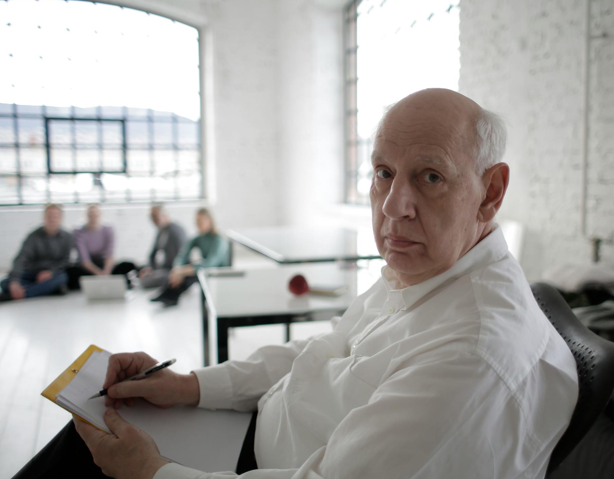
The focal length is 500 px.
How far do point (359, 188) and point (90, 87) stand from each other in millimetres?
4677

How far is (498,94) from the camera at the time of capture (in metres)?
4.00

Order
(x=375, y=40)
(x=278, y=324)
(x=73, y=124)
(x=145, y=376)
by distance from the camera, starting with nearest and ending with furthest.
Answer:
1. (x=145, y=376)
2. (x=278, y=324)
3. (x=375, y=40)
4. (x=73, y=124)

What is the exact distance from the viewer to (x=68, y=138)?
7.96 m

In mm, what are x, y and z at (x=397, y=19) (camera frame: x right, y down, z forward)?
(1086, -2635, 5908)

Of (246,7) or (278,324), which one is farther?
(246,7)

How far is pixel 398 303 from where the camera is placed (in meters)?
1.09

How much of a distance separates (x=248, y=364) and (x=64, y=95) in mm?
7918

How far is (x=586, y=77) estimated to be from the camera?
3.12 metres

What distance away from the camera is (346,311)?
136cm

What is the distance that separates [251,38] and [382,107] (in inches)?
314

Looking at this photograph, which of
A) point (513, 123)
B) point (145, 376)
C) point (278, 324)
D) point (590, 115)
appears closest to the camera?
point (145, 376)

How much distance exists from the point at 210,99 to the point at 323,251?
20.1 ft

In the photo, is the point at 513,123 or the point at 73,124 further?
the point at 73,124

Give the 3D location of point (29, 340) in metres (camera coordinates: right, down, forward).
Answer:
(-2.18, 0.79, 3.90)

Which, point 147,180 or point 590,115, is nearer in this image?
point 590,115

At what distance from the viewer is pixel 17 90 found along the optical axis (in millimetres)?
7650

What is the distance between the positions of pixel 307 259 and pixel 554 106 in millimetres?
2104

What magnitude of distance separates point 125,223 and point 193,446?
7193 millimetres

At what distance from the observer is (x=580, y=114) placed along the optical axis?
3239 mm

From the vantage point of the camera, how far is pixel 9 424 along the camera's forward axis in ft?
8.32

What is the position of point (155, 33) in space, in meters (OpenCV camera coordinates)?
(-2.53, -3.45, 8.25)

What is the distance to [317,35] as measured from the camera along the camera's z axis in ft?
24.0
